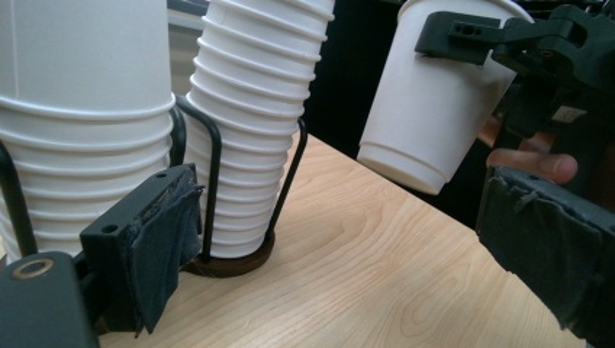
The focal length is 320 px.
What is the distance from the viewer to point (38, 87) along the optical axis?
5.05 inches

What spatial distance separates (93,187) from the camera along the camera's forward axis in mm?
153

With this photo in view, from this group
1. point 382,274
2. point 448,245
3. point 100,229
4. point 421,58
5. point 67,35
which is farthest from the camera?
point 448,245

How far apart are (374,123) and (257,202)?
10.9 centimetres

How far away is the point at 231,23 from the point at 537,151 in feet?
0.671

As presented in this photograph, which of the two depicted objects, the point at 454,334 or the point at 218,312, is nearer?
the point at 218,312

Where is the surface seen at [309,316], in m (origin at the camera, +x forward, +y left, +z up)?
(0.249, -0.002, -0.113)

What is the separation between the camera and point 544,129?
0.629 ft

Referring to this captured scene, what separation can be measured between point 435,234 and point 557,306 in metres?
0.382

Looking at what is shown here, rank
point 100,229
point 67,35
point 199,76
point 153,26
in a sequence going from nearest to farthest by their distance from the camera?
1. point 100,229
2. point 67,35
3. point 153,26
4. point 199,76

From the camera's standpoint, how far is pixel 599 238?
0.206 ft

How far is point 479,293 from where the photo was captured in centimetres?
33.7

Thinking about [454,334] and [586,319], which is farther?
[454,334]

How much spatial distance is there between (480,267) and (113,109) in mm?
414

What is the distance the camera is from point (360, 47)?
3.790ft

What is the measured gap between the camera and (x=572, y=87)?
15.1 cm

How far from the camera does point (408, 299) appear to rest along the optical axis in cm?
29.8

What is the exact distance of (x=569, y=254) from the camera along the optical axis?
69mm

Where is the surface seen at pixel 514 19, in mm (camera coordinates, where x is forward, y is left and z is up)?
(162, -107, 80)

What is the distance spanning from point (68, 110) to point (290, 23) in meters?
0.125

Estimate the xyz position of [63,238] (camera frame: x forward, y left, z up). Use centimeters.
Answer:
(15.9, 12.4, -3.3)

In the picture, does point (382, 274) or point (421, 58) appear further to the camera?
point (382, 274)

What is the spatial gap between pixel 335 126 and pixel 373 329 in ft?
3.574
